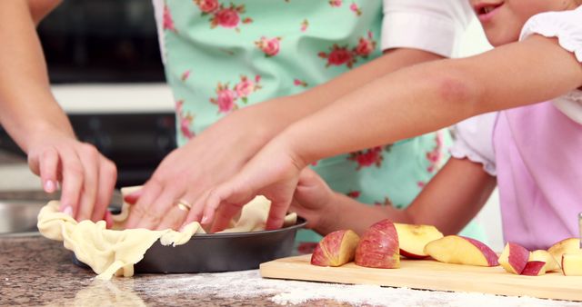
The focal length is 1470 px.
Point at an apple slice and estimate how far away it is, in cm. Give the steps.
Pixel: (461, 252)
Endpoints: (425, 246), (496, 257)
Size in the image = sqrt((496 - 425)**2 + (257 - 246)**2) = 72 px
Real size ~ 7.4 cm
Depth = focal length * real size / size in the image = 1470 * 7.4 / 72 = 151.1 cm
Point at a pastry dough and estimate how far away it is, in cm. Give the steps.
Pixel: (132, 242)
Endpoints: (45, 236), (296, 220)
Size in the image = sqrt((296 - 45)**2 + (236 - 220)**2) = 252 px
Real size ~ 25.6 cm
Depth = focal length * real size / size in the image = 1470 * 25.6 / 252 = 149.3 cm
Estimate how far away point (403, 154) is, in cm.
199.5
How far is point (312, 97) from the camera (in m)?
1.762
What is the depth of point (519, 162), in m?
1.791
